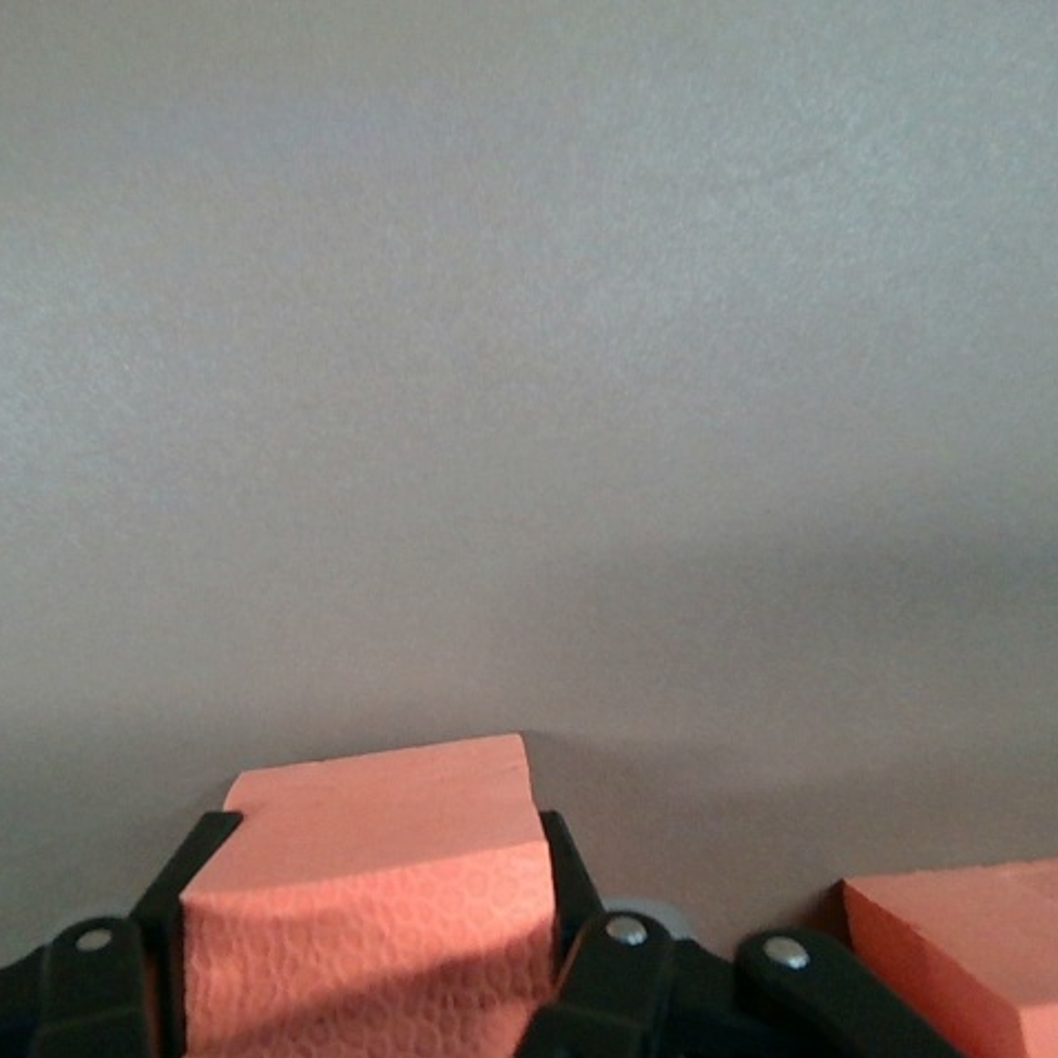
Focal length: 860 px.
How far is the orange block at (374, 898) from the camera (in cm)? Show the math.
Actual size ≈ 5.0 cm
Endpoints: (182, 898), (552, 898)
Size in the image = 552 − 182 = 370 px
Depth = focal length × actual size ÷ size in the image = 860 × 5.0 ÷ 370 = 11.6 cm
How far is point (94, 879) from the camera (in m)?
0.19
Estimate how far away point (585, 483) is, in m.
0.18
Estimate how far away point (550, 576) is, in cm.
18.5
